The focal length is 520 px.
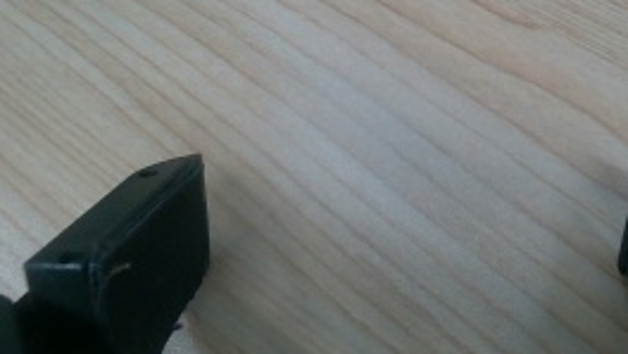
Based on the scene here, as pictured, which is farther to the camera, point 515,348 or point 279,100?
point 279,100

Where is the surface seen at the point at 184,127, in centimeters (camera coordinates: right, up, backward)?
(-2.9, 1.2, -12.1)

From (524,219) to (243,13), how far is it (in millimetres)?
85

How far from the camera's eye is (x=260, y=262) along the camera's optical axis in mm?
110

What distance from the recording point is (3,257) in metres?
0.11

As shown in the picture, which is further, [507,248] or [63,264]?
[507,248]

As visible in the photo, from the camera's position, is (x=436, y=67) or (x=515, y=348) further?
(x=436, y=67)

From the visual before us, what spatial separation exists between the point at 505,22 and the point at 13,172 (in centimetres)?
12.1

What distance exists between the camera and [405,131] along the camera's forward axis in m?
0.12

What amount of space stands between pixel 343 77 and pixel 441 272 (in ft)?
0.17

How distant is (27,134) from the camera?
124mm

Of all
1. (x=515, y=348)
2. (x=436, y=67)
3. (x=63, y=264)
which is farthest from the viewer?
(x=436, y=67)

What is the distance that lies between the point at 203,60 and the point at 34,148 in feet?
0.14

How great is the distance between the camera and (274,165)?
0.12 metres

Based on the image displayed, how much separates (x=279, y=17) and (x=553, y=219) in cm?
8.1

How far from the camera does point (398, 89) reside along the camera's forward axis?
120 mm

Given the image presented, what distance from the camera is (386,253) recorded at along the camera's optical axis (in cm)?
10.8

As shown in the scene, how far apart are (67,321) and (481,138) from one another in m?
0.09

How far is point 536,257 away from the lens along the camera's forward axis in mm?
104

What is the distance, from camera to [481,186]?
11.2cm

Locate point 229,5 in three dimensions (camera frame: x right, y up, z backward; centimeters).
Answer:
(-2.1, 4.4, -13.4)

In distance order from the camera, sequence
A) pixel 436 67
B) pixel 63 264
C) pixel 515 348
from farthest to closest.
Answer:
pixel 436 67 → pixel 515 348 → pixel 63 264

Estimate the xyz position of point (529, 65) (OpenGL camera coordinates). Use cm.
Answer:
(5.2, 2.7, -11.9)
